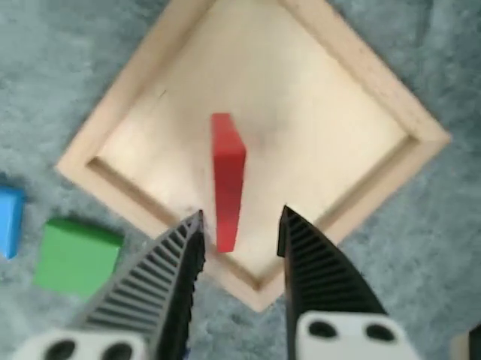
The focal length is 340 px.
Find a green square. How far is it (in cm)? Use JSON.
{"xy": [79, 254], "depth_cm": 16.3}
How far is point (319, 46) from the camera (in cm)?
14.5
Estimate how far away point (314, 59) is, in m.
0.15
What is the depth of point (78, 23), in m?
0.14
